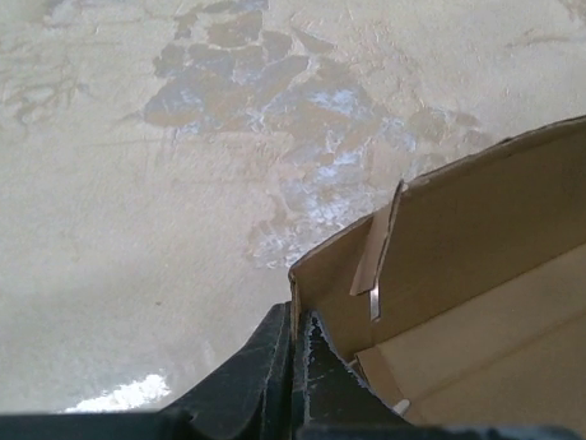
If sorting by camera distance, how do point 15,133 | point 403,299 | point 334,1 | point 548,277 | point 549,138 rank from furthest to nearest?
point 334,1 → point 15,133 → point 548,277 → point 403,299 → point 549,138

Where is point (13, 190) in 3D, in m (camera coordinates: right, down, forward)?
(-0.119, -0.012, 0.220)

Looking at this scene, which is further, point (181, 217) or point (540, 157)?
point (181, 217)

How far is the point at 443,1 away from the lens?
259 mm

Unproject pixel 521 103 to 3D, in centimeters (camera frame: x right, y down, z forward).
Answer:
(11.1, -5.6, 23.6)

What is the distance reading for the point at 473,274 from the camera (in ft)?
0.601

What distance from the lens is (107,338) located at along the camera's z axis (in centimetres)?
19.6

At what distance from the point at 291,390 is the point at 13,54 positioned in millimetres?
233

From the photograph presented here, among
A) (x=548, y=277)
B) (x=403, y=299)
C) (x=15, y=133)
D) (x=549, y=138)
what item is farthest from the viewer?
(x=15, y=133)

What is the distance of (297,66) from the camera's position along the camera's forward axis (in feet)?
0.799

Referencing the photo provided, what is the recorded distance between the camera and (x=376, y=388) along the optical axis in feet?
0.611

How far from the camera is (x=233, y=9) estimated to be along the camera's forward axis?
25.7cm

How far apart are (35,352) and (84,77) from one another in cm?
12.7

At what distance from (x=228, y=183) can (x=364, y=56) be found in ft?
0.308

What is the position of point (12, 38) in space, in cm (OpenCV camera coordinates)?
(-13.5, -8.7, 25.0)

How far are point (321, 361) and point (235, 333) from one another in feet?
0.331

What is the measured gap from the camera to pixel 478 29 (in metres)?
0.252

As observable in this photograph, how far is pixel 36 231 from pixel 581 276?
230 mm

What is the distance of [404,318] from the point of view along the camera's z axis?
186 mm

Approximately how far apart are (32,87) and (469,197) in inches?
8.08

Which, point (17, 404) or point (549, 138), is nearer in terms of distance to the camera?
point (549, 138)

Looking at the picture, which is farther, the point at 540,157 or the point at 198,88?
the point at 198,88

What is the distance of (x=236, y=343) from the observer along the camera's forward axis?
19.5 cm
